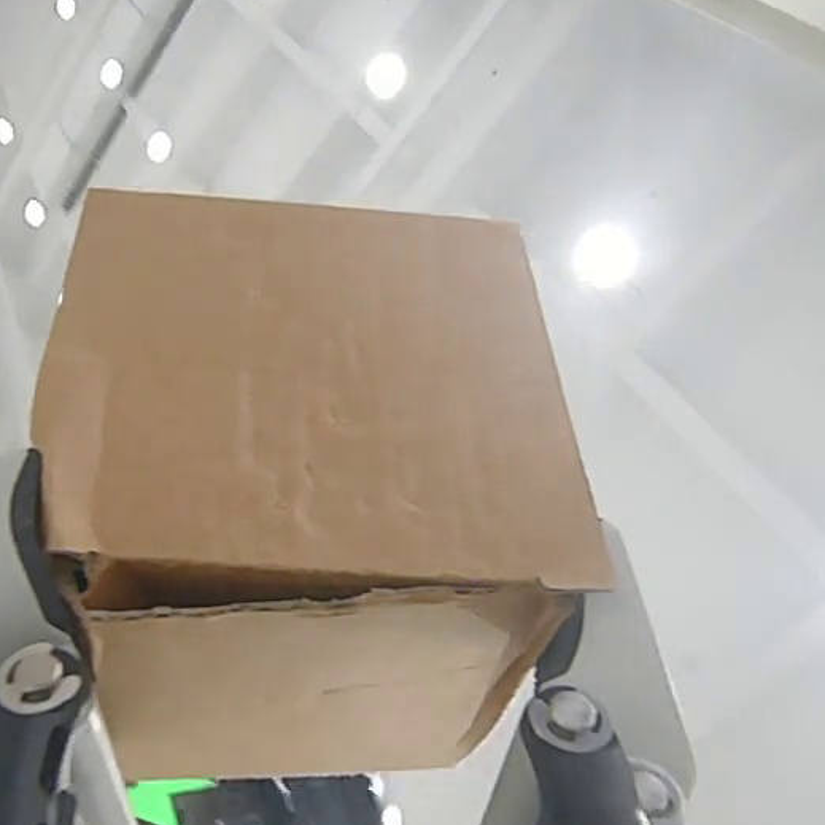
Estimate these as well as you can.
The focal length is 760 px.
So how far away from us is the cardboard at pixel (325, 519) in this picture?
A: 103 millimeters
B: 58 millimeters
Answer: A
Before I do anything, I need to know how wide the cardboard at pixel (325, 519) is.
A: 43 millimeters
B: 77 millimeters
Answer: B
